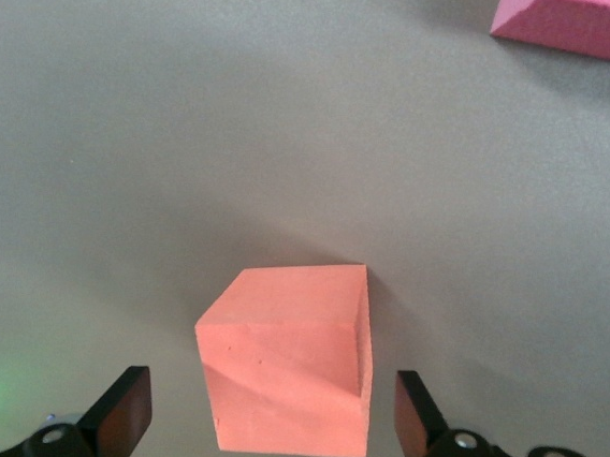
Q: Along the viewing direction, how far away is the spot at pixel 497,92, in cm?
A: approximately 16.7cm
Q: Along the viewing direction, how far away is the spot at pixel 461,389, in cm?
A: approximately 20.6cm
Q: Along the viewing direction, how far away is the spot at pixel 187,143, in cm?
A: approximately 19.8cm
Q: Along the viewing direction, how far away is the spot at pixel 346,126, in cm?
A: approximately 18.2cm
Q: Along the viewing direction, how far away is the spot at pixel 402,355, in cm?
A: approximately 20.7cm
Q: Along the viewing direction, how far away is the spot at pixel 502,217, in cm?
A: approximately 17.9cm
